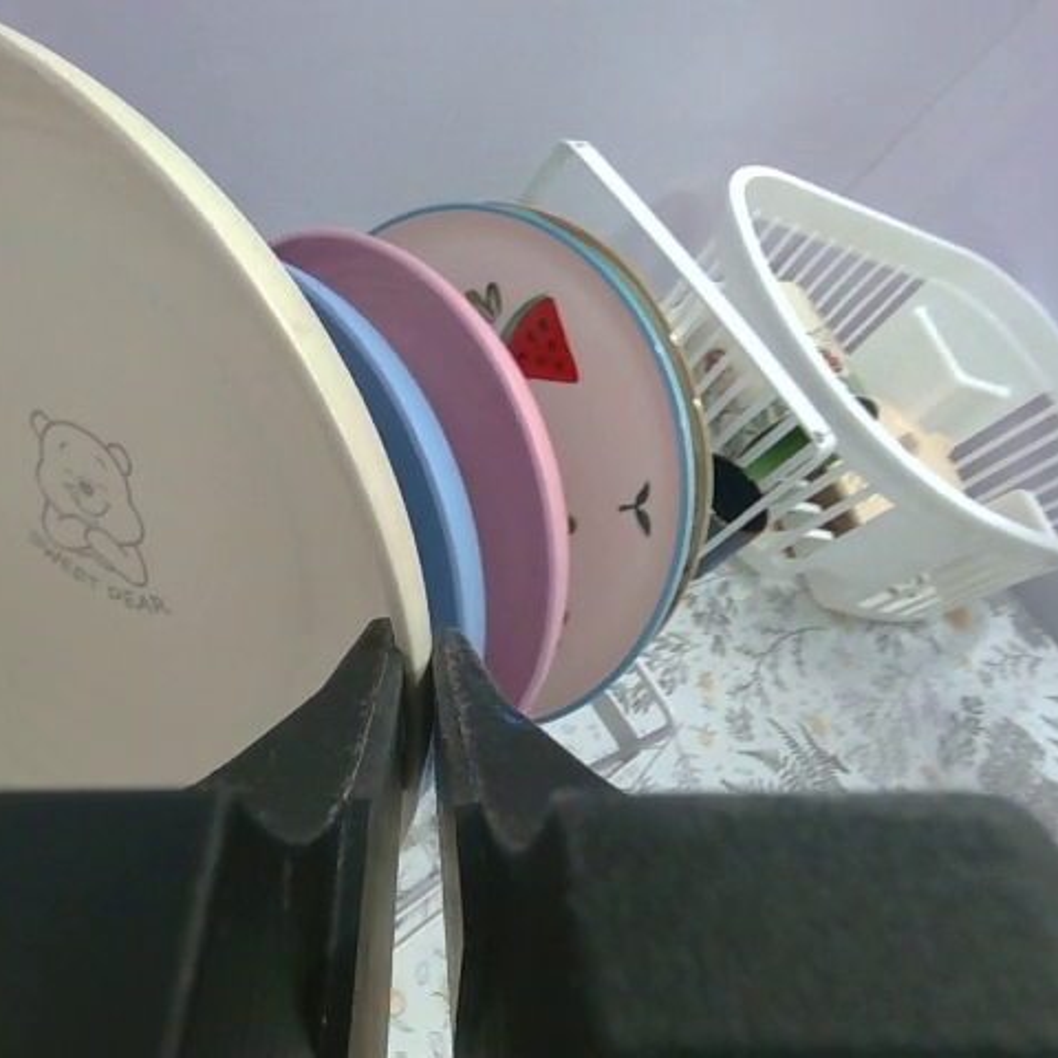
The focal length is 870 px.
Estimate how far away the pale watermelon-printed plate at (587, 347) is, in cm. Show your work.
True size ≈ 16.4 cm
Edges: (496, 206), (639, 649)
Apparent size = √((639 − 496)² + (649 − 206)²) = 466 px
Depth = focal length × true size ÷ apparent size = 870 × 16.4 ÷ 466 = 30.6 cm
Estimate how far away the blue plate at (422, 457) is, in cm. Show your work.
True size ≈ 10.1 cm
Edges: (345, 301), (484, 637)
Apparent size = √((484 − 345)² + (637 − 301)²) = 364 px
Depth = focal length × true size ÷ apparent size = 870 × 10.1 ÷ 364 = 24.1 cm
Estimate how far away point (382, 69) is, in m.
0.385
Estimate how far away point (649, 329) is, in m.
0.277
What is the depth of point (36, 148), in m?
0.153
